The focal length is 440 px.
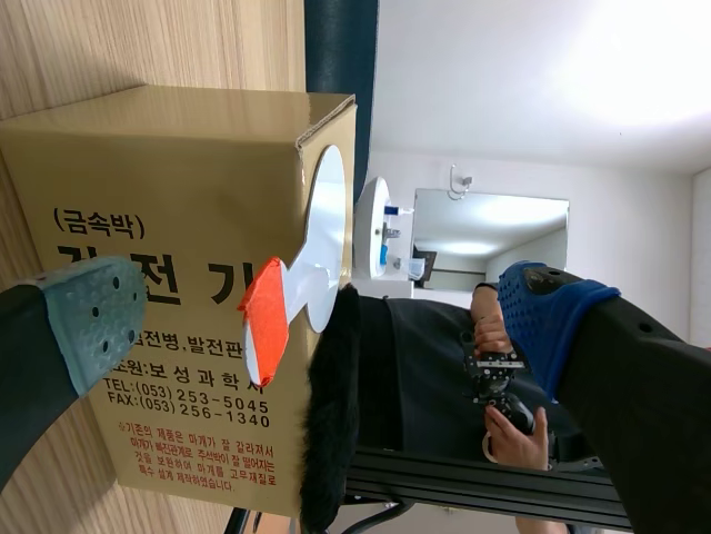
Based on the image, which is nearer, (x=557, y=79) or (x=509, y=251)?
(x=557, y=79)

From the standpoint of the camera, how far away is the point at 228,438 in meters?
0.183

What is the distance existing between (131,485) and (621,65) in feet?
6.290

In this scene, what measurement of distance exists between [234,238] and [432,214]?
272.7 cm

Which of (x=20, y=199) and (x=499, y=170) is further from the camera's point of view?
(x=499, y=170)

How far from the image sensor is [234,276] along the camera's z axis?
0.473 ft

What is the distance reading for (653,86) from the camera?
166.6 cm

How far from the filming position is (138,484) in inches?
8.34

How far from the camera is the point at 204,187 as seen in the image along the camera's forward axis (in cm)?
13.1

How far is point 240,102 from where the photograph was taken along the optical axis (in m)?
0.177

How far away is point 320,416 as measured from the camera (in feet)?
0.542

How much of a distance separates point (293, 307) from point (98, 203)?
75mm

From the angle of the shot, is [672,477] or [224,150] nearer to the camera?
[672,477]

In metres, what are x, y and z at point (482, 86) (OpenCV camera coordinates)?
(0.510, -0.753, 1.831)

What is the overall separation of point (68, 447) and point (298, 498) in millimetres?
100

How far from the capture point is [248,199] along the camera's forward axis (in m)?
0.131

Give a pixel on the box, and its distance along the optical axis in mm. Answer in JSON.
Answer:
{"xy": [168, 185], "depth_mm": 133}

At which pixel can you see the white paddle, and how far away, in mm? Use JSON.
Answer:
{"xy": [320, 244], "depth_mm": 149}

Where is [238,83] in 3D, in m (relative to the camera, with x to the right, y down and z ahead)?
(-0.092, -0.134, 0.322)
